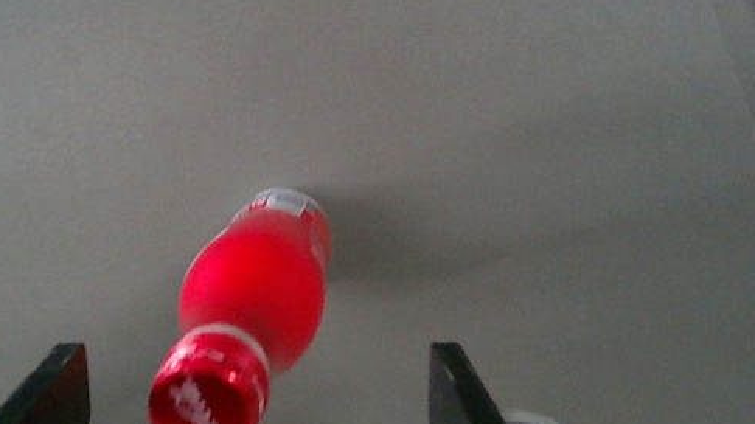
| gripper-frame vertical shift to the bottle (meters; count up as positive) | +0.012 |
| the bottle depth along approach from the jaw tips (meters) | 0.020 |
